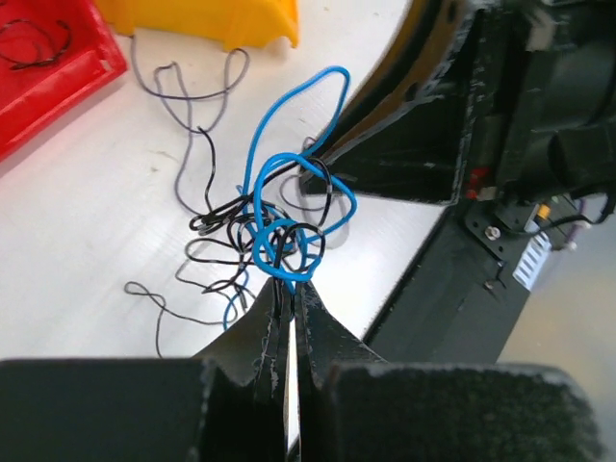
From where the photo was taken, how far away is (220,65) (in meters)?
0.37

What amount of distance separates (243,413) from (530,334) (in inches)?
19.00

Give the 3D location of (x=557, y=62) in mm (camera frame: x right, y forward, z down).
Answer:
(86, 146, -59)

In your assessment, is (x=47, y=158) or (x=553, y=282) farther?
(x=553, y=282)

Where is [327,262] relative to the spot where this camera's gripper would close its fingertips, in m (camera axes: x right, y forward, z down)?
(0.024, 0.231, 0.008)

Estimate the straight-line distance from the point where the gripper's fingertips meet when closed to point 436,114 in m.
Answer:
0.10

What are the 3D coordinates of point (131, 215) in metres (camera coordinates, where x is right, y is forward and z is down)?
(-0.142, 0.325, -0.012)

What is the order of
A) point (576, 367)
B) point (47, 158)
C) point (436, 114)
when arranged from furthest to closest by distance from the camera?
point (576, 367)
point (47, 158)
point (436, 114)

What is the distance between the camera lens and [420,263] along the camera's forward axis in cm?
41.5

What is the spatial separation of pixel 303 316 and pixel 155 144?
0.28 metres

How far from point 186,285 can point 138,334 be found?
0.169 ft

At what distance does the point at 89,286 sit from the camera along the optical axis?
30.6 centimetres

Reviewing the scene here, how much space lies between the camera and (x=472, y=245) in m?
0.44

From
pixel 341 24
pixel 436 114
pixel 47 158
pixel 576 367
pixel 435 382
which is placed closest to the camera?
pixel 435 382

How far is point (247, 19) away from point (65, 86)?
0.15 m

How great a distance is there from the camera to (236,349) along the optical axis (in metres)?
0.08

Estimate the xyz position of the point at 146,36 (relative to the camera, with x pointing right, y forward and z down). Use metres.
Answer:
(-0.139, 0.349, -0.166)

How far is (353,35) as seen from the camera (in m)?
0.42

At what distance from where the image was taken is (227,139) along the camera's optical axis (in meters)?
0.36

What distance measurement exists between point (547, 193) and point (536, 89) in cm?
32.3

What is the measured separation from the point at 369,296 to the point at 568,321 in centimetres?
25.6

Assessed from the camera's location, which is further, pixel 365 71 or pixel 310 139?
pixel 365 71

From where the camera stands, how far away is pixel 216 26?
34.8 cm

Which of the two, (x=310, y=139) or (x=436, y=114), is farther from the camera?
(x=310, y=139)

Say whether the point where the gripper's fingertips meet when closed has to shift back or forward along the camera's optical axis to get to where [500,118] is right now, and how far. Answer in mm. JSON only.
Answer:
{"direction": "forward", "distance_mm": 19}

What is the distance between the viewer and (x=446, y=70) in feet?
0.52

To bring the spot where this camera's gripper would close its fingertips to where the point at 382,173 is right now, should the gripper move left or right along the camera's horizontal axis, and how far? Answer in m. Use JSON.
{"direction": "right", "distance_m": 0.044}
